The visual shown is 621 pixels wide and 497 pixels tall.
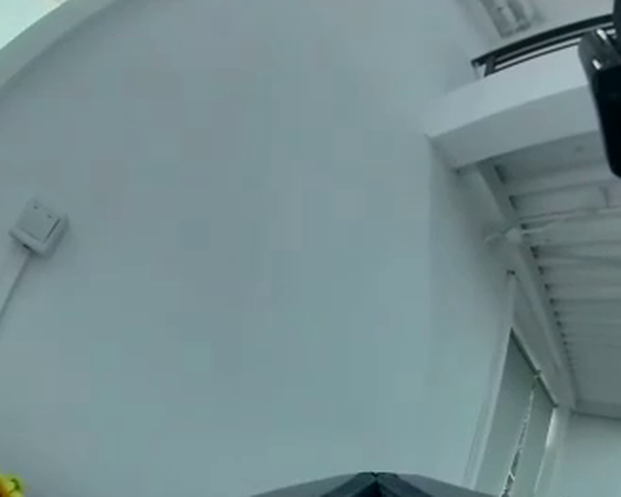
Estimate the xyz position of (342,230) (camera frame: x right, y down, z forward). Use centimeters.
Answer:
(9.6, -5.6, 88.4)

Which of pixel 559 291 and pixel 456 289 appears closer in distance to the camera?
pixel 456 289

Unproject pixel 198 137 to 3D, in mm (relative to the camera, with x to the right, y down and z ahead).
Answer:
(-265, -269, 696)

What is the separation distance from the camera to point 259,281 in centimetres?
70.6

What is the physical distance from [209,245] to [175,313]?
0.17 m

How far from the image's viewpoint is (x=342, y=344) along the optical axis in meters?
0.80

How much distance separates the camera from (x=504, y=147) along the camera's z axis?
1102 millimetres

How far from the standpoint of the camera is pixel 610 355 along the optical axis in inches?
75.19

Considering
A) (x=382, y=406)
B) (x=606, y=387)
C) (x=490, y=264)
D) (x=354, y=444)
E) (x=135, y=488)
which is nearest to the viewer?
(x=135, y=488)

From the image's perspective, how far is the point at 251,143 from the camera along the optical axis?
2.528 feet

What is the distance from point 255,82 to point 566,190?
1639mm

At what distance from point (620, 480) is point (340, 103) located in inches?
226.61

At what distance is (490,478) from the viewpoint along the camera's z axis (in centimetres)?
167.4

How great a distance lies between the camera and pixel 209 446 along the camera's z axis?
53.6 centimetres

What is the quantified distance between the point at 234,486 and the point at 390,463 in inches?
23.59

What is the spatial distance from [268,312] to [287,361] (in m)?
0.14

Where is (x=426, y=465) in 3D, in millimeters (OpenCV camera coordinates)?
(481, 922, 915)

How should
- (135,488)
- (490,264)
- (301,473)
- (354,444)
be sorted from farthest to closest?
(490,264)
(354,444)
(301,473)
(135,488)

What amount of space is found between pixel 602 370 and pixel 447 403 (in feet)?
10.42

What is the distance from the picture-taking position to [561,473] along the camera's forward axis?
96.68 inches

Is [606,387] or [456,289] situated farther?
[606,387]

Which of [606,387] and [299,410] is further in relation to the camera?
[606,387]

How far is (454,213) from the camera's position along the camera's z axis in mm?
1317
